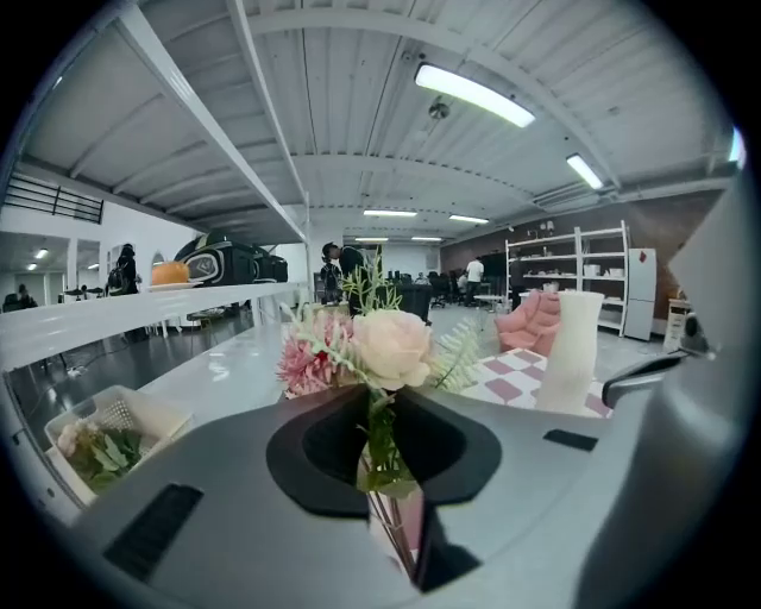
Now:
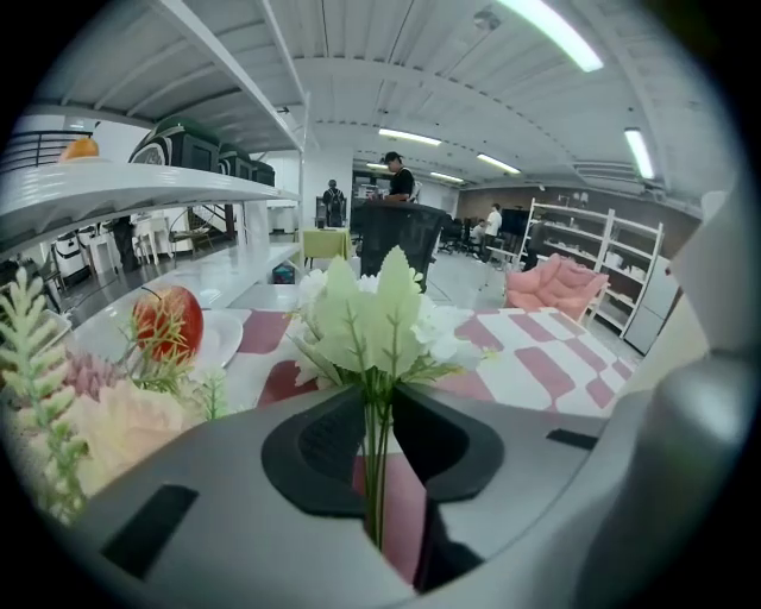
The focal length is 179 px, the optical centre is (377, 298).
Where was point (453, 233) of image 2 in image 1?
[442, 287]
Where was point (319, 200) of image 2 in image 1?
[316, 275]
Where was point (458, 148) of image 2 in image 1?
[431, 213]
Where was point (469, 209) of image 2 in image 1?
[451, 262]
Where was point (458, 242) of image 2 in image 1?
[448, 294]
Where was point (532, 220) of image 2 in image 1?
[509, 260]
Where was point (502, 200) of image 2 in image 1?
[479, 248]
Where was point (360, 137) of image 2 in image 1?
[348, 217]
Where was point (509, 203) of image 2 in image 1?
[486, 250]
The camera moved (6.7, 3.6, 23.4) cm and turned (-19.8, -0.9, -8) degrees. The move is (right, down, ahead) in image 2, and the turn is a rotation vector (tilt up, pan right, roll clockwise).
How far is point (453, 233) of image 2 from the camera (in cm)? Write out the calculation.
Same point in image 1: (442, 287)
Lens distortion: small
Without the rotation = (442, 287) rotated by (19.8, 0.9, 8) degrees = (456, 231)
Disparity in x = 456 - 453 = 3 px, too small to triangulate
Depth: about 526.9 cm
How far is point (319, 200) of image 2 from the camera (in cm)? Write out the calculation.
Same point in image 1: (316, 275)
Lens distortion: too large to triangulate
Depth: about 425.1 cm
